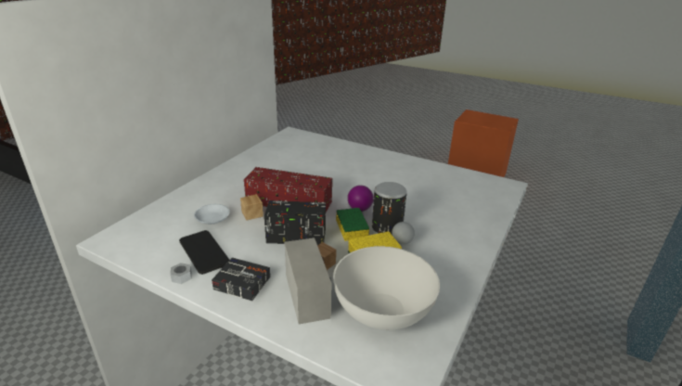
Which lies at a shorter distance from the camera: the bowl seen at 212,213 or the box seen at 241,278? The box.
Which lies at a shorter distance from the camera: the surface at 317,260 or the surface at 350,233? The surface at 317,260.
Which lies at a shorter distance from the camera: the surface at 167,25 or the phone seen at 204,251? The phone seen at 204,251.
